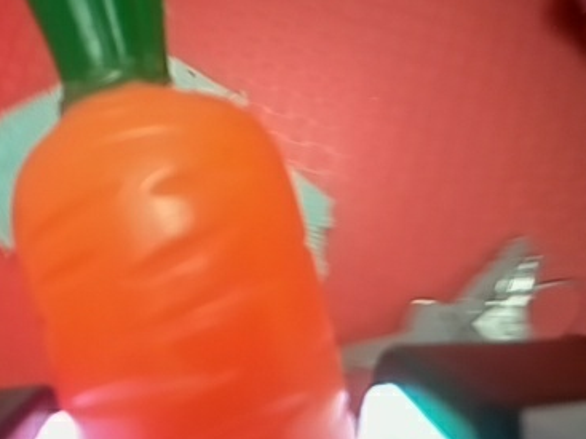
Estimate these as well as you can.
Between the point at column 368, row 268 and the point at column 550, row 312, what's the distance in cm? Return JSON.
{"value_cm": 6.9}
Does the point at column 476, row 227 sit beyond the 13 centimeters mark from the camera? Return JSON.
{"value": true}
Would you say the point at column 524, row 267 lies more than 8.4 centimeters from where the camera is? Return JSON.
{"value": true}
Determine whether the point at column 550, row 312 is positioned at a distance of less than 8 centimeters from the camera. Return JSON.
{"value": false}
